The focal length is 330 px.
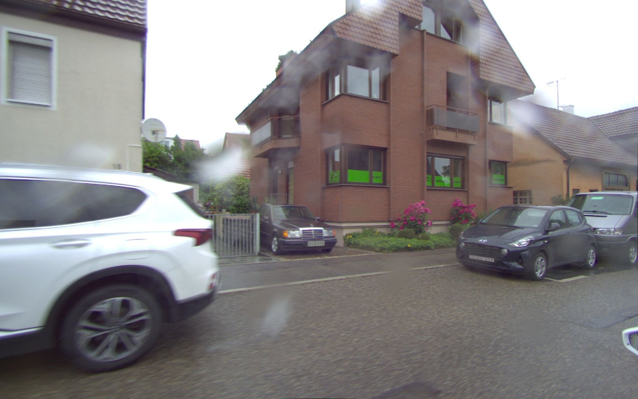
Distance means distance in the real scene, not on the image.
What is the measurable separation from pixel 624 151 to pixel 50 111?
3147 cm

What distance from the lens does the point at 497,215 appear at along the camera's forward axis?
678 cm

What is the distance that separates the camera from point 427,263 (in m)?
7.63

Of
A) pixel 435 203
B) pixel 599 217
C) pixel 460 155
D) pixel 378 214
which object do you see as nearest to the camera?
pixel 599 217

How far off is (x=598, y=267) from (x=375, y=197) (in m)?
6.41

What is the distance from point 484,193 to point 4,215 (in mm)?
15524

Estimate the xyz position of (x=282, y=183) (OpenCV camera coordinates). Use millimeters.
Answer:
(-1902, -844, 15885)

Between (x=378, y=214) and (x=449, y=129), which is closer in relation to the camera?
(x=378, y=214)

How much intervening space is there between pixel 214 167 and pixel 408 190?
16062mm

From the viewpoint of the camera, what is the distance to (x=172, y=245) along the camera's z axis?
3075 mm

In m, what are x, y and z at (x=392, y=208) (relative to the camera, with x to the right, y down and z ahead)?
(2.63, 0.23, 12.17)

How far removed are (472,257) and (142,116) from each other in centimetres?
855

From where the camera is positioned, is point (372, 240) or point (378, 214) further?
point (378, 214)

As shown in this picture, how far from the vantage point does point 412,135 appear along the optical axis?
12.7m

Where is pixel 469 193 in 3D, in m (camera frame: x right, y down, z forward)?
(6.48, -0.38, 14.32)

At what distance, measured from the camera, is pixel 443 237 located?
10944mm

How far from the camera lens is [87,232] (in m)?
2.73

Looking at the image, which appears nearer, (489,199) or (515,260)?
(515,260)

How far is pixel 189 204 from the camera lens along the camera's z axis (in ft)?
10.8

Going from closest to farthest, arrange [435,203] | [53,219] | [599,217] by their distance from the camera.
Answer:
[53,219] → [599,217] → [435,203]

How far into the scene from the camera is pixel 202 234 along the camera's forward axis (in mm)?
3359

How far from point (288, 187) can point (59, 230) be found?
1315 cm

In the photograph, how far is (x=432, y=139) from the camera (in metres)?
13.0
